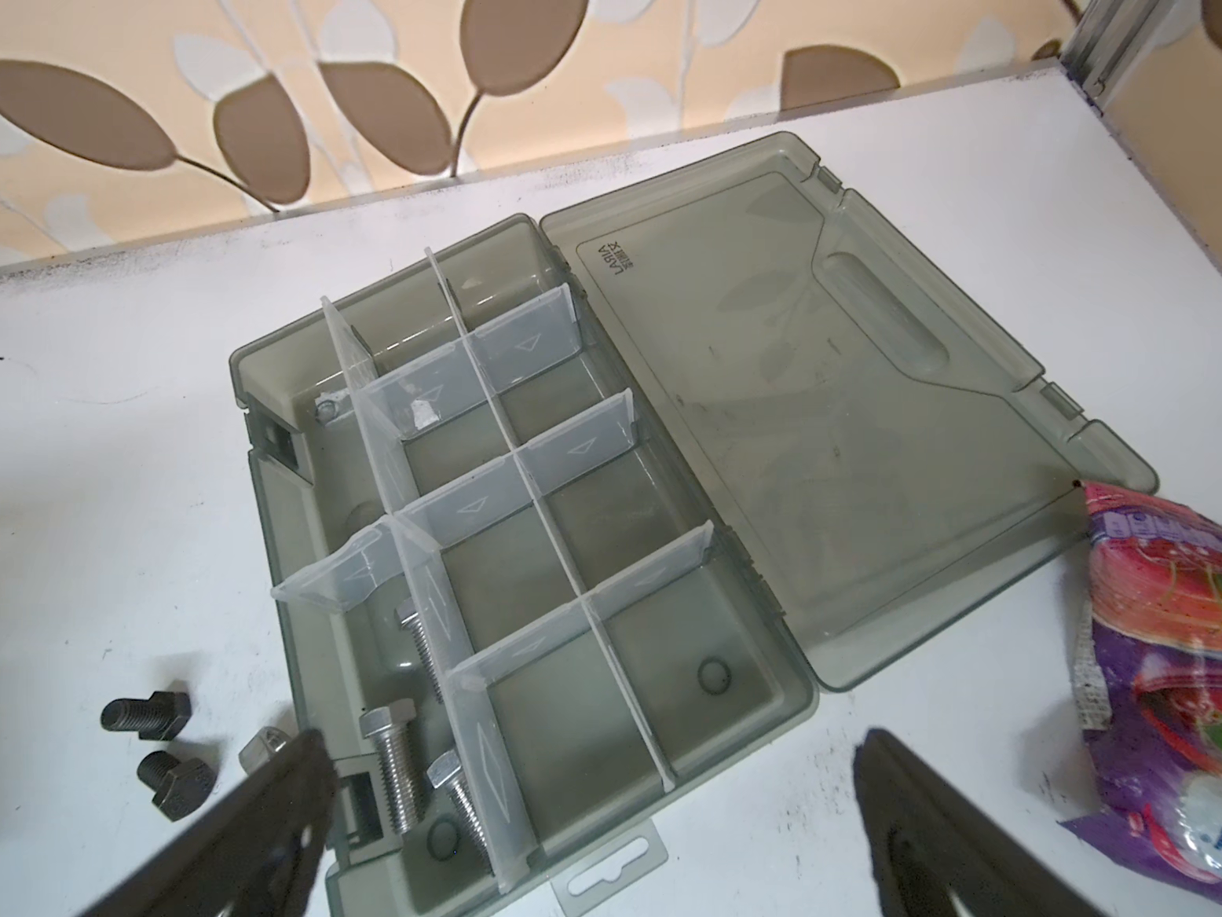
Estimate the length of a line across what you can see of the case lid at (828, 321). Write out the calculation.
Real size ≈ 30.8 cm
Opposite edges: (724, 152), (996, 592)
Apparent size = √((996 − 724)² + (592 − 152)²) = 517 px
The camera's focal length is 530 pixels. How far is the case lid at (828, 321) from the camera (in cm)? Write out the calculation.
Distance = focal length × real size ÷ apparent size = 530 × 30.8 ÷ 517 = 31.6 cm
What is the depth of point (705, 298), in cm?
34.1
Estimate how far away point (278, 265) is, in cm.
40.9
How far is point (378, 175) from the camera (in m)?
0.447
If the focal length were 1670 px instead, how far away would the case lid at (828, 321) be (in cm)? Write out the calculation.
Distance = focal length × real size ÷ apparent size = 1670 × 30.8 ÷ 517 = 99.5 cm
